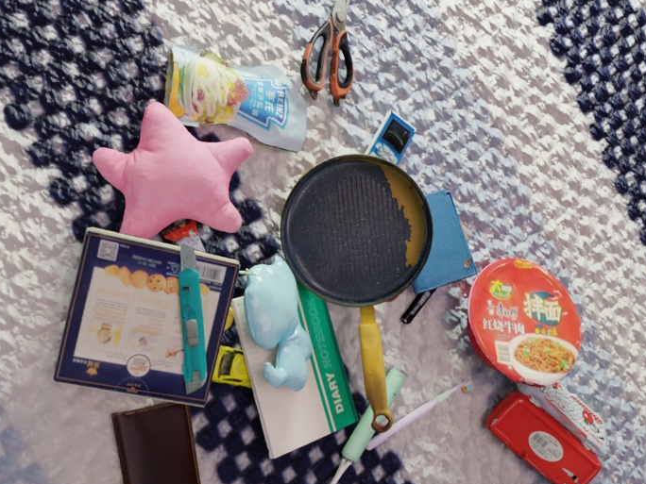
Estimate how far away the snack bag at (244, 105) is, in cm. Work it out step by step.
Edge pixels: (166, 80), (306, 115)
True span across the view ≈ 18.7 cm
Apparent span = √((306 − 166)² + (115 − 80)²) = 144 px
Focal length ≈ 870 px
Distance = focal length × true span ÷ apparent span = 870 × 18.7 ÷ 144 = 113.0 cm
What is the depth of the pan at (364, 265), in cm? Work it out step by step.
Edge pixels: (283, 206), (392, 418)
True span across the view ≈ 30.8 cm
Apparent span = √((392 − 283)² + (418 − 206)²) = 238 px
Distance = focal length × true span ÷ apparent span = 870 × 30.8 ÷ 238 = 112.6 cm
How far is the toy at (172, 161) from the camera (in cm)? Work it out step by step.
Edge pixels: (93, 152), (252, 152)
True span across the view ≈ 19.5 cm
Apparent span = 252 − 93 = 159 px
Distance = focal length × true span ÷ apparent span = 870 × 19.5 ÷ 159 = 106.7 cm
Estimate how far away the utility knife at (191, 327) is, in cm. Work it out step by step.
Edge pixels: (186, 243), (194, 392)
True span across the view ≈ 17.4 cm
Apparent span = √((194 − 186)² + (392 − 243)²) = 149 px
Distance = focal length × true span ÷ apparent span = 870 × 17.4 ÷ 149 = 101.6 cm
